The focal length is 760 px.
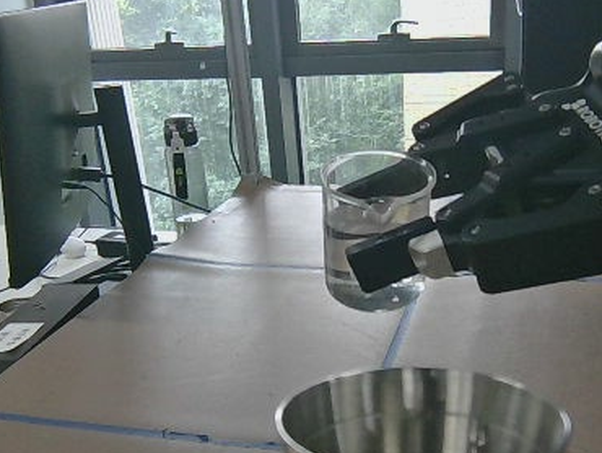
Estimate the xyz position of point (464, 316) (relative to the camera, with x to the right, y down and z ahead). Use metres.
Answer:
(0.188, 0.104, 0.855)

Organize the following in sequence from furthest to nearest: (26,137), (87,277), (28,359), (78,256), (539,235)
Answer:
(78,256) → (87,277) → (26,137) → (28,359) → (539,235)

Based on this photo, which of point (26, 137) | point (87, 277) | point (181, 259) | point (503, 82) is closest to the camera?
point (503, 82)

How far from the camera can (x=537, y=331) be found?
0.806 metres

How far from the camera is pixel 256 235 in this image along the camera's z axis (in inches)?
46.56

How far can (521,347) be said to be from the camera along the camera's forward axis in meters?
0.777

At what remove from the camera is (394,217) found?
310 millimetres

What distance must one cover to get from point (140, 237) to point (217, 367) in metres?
0.466

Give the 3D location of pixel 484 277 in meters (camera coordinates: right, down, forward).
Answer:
(0.070, 0.019, 0.285)

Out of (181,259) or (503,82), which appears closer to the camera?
(503,82)

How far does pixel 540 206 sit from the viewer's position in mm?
281

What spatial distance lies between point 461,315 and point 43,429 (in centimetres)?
45.8

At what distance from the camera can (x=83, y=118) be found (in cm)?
115.0

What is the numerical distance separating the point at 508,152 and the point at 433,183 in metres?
0.033

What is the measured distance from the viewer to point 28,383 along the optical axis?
2.589 ft

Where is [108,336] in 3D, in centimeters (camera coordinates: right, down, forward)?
(-22.1, 12.7, 88.3)

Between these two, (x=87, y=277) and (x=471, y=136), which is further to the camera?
(x=87, y=277)

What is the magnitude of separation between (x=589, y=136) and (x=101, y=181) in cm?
102.4

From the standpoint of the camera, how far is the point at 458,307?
2.886 feet

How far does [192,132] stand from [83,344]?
637 millimetres

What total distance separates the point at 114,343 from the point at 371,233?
613 millimetres

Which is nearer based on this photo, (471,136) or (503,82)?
(471,136)

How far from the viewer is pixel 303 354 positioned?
2.631ft
